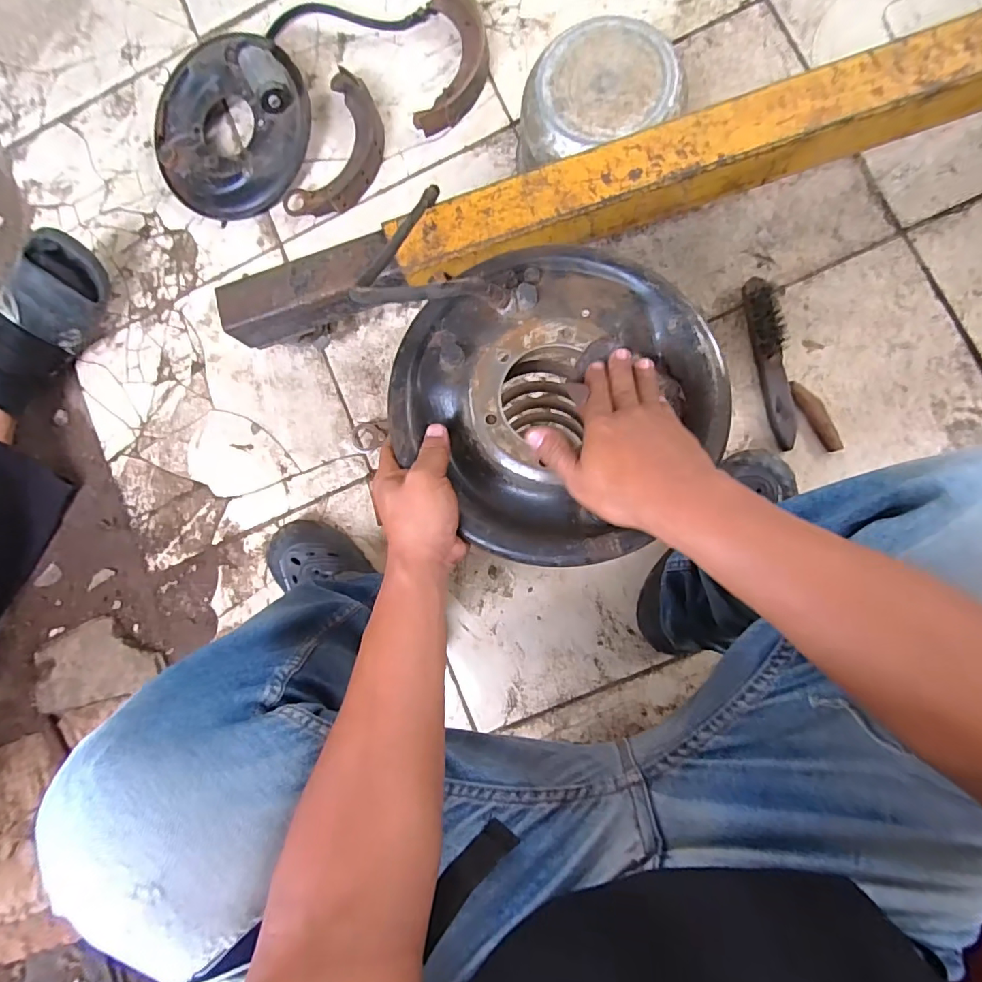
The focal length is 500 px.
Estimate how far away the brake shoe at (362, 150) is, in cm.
78.3
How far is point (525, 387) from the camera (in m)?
0.378
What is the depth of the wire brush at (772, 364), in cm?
67.0
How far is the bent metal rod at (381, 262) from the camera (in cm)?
49.2
